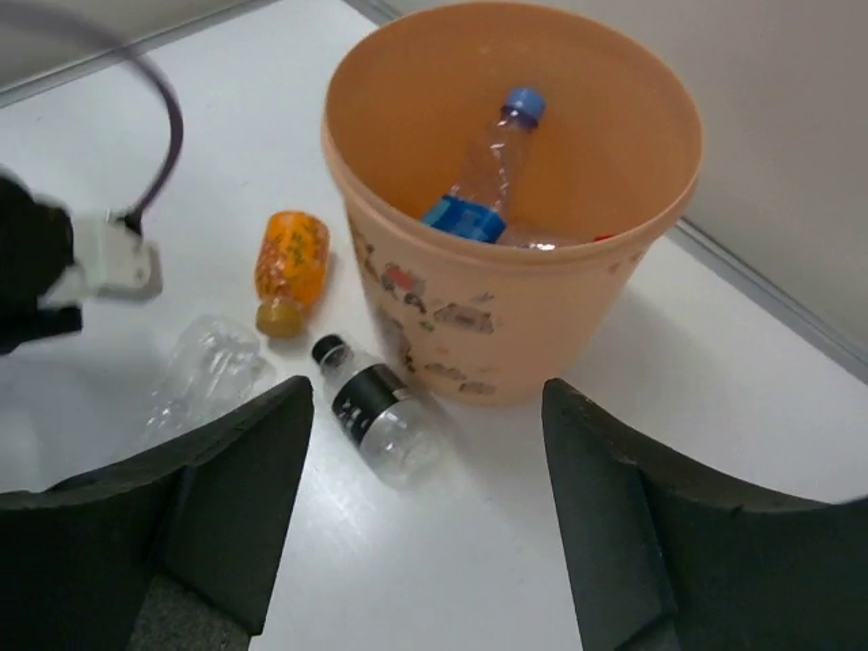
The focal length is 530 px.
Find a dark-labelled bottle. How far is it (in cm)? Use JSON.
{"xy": [369, 408], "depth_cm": 41.8}
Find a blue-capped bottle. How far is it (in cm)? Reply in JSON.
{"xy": [482, 178], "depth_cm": 43.3}
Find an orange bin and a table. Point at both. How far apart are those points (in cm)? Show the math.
Orange bin: at (543, 341), depth ~ 36.3 cm
Table: at (760, 408), depth ~ 49.7 cm
Difference in the image plane ~ 24.0 cm
Depth difference = 49.7 - 36.3 = 13.4 cm
Straight-line distance = sqrt(difference in the image plane**2 + depth difference**2) = sqrt(24.0**2 + 13.4**2) = 27.5 cm
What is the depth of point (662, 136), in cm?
36.1
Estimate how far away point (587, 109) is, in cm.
40.9
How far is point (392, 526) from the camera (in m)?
0.428
